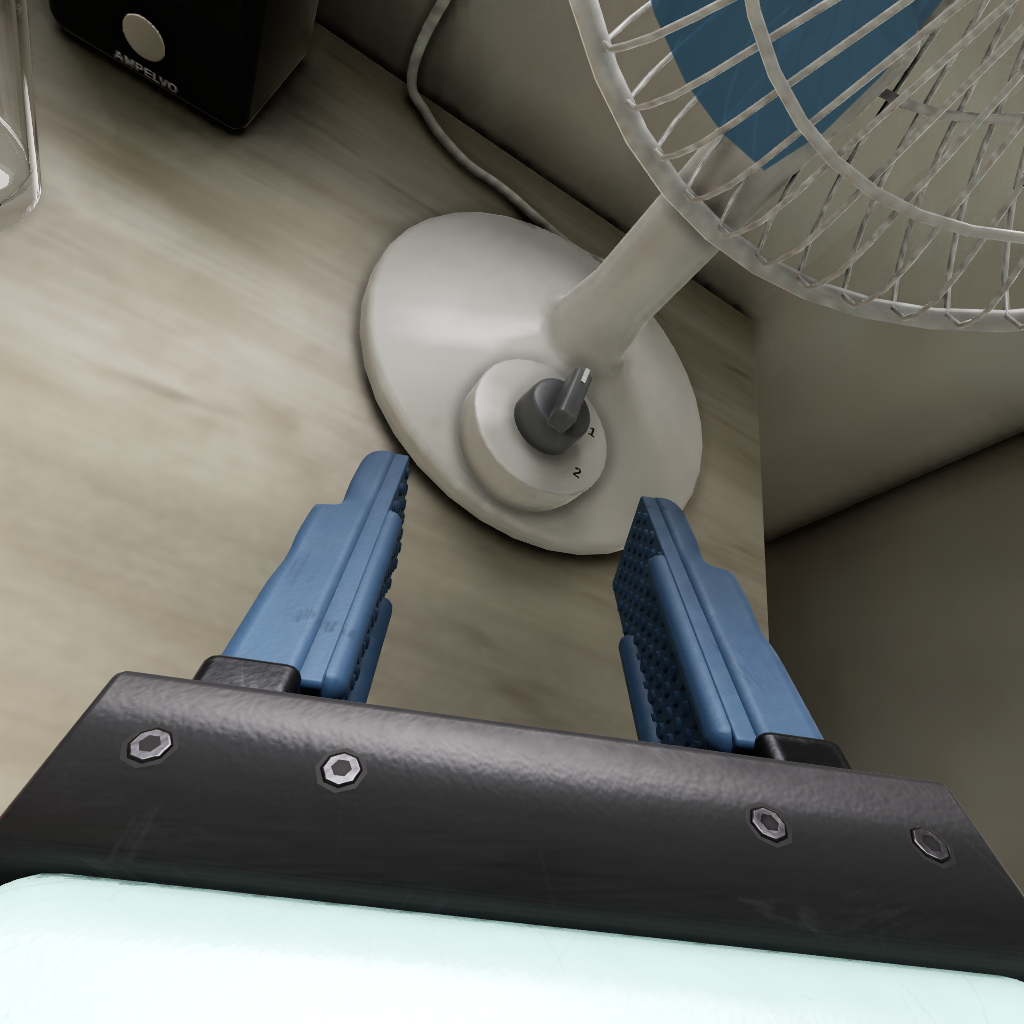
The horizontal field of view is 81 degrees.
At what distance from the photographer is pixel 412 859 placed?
52 mm

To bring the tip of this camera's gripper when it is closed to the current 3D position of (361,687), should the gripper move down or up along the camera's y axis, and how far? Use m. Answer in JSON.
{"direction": "down", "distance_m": 0.029}

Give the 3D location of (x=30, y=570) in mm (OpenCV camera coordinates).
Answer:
(-150, 18, 187)

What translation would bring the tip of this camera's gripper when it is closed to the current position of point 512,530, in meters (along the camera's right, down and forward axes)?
(-0.001, 0.006, 0.120)

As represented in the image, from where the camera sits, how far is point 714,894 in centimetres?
5.4

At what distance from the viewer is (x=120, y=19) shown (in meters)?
0.260

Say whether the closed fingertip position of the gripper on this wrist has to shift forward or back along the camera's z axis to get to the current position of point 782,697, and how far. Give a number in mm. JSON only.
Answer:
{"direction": "back", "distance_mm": 61}

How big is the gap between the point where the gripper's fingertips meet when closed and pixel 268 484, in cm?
12.7

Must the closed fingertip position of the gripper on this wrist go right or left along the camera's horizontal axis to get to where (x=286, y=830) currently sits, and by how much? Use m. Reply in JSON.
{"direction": "left", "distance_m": 0.021}

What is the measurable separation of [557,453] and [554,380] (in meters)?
0.032

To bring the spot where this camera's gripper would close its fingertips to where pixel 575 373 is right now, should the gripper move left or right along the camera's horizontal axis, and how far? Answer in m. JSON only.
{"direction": "right", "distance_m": 0.026}

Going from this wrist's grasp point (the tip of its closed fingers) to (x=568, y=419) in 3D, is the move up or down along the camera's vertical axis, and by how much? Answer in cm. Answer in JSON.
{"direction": "up", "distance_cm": 4.0}

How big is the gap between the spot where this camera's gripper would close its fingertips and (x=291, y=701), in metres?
0.095

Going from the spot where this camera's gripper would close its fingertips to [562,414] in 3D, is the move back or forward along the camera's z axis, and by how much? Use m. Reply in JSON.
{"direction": "forward", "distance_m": 0.088}

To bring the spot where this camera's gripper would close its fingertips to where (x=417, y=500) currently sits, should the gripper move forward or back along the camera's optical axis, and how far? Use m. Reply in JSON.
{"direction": "forward", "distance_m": 0.112}

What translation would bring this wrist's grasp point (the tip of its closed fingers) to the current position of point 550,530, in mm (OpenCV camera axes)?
(16, 6, 122)

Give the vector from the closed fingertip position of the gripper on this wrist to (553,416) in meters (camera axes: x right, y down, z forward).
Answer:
(0.016, -0.043, 0.099)

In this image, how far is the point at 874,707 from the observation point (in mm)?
566

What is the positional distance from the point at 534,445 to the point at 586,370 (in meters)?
0.039

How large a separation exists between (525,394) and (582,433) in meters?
0.030
